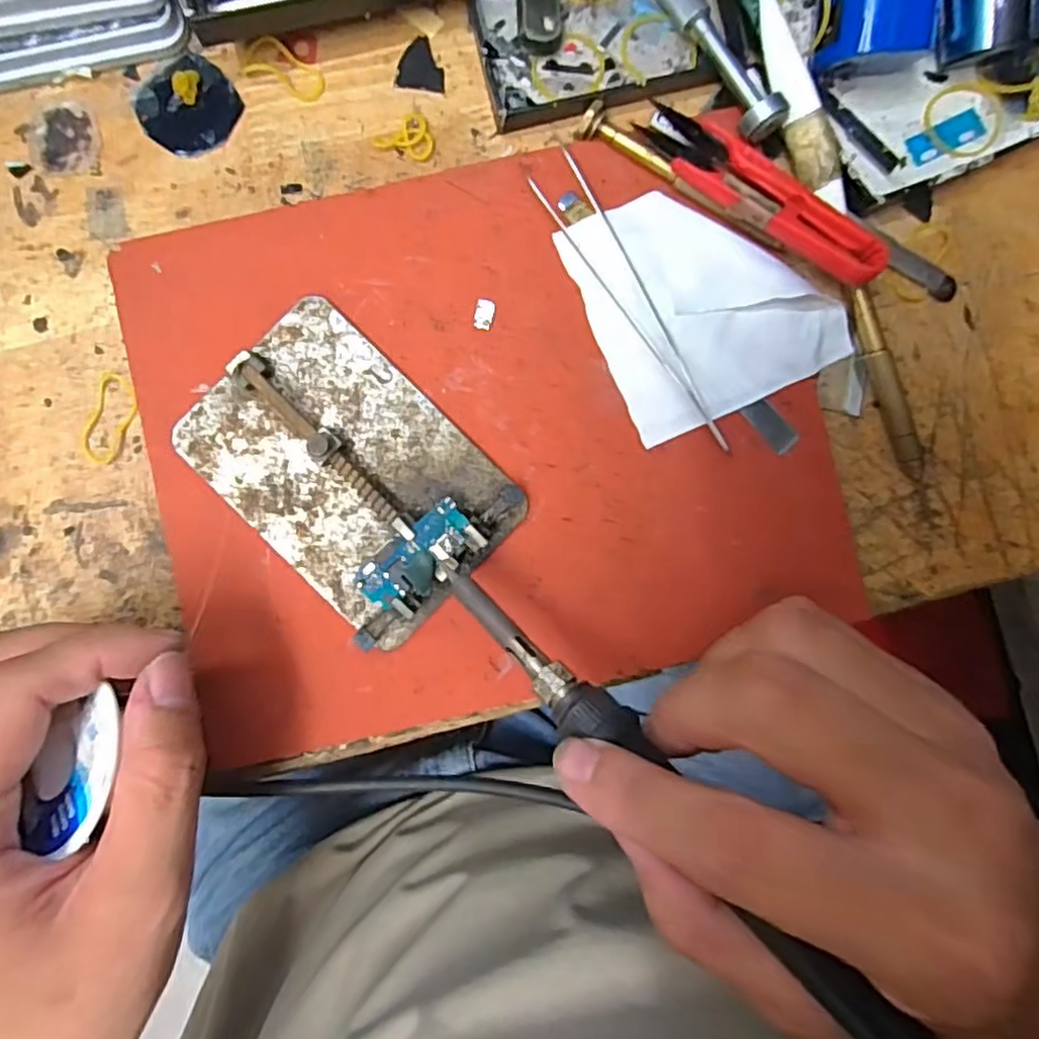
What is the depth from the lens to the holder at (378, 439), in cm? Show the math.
Edge pixels: (226, 371), (446, 593)
True span parallel to the image plane ≈ 11.5 cm
Apparent span = √((446 - 226)² + (593 - 371)²) = 313 px
Focal length ≈ 670 px
Depth = focal length × true span / apparent span = 670 × 11.5 / 313 = 24.6 cm
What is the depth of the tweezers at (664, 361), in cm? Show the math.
Edge pixels: (562, 154), (729, 446)
True span parallel to the image plane ≈ 12.7 cm
Apparent span = √((729 - 562)² + (446 - 154)²) = 336 px
Depth = focal length × true span / apparent span = 670 × 12.7 / 336 = 25.3 cm
